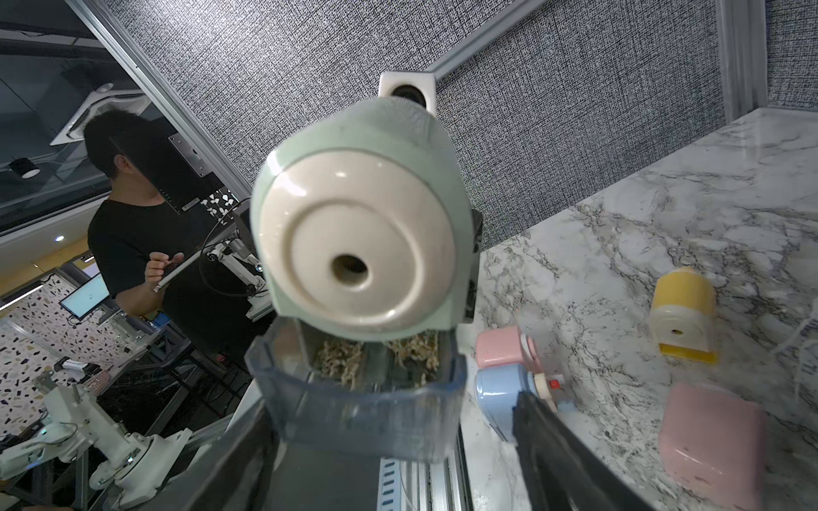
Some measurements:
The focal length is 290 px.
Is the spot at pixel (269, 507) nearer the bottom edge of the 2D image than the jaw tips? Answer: Yes.
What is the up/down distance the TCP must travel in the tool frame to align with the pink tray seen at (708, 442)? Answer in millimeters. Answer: 140 millimetres down relative to the gripper axis.
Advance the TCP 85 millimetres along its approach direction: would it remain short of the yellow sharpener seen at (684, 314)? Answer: yes
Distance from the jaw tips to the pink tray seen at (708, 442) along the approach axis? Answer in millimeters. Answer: Around 77 millimetres forward.
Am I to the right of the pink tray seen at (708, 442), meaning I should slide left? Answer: no
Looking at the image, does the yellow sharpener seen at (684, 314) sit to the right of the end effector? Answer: yes
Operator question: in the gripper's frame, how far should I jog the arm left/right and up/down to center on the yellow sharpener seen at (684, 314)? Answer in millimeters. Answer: Go 292 millimetres right and 100 millimetres down.
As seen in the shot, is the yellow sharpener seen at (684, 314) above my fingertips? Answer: Yes.
